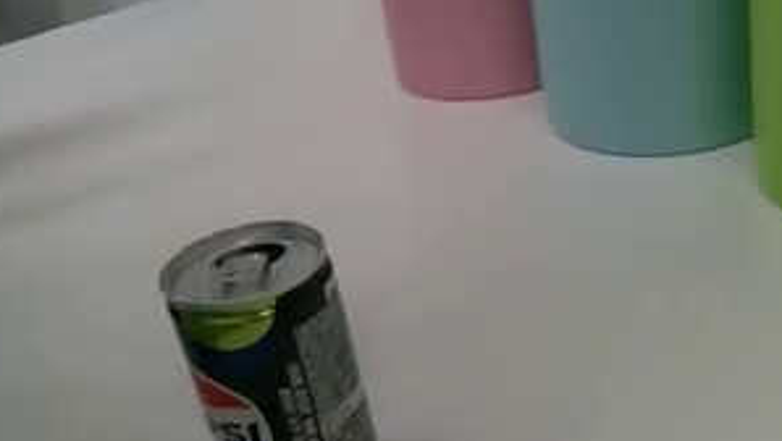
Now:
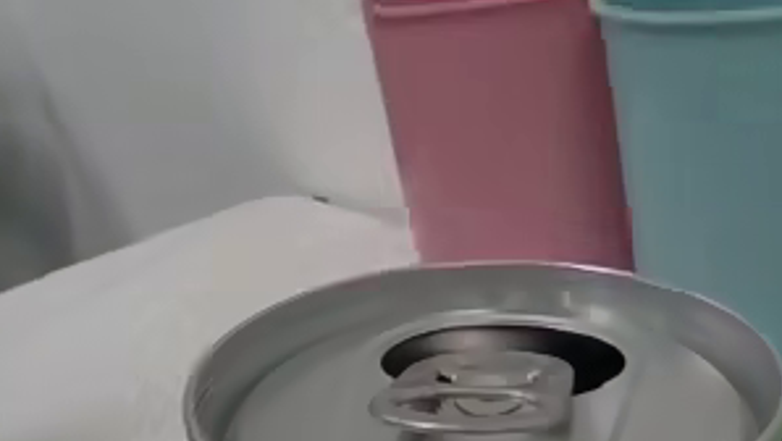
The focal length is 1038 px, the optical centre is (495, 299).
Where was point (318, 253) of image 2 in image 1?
[293, 6]
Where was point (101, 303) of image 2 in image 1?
[110, 40]
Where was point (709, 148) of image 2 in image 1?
out of view
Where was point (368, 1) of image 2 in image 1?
out of view
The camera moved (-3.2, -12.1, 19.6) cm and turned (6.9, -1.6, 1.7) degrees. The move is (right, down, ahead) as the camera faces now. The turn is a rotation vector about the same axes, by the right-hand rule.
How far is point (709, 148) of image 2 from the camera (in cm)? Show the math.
Same point in image 1: out of view, so can't triangulate
Depth by eye: about 35.3 cm
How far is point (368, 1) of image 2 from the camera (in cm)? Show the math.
Same point in image 1: out of view, so can't triangulate
Depth by eye: about 51.4 cm
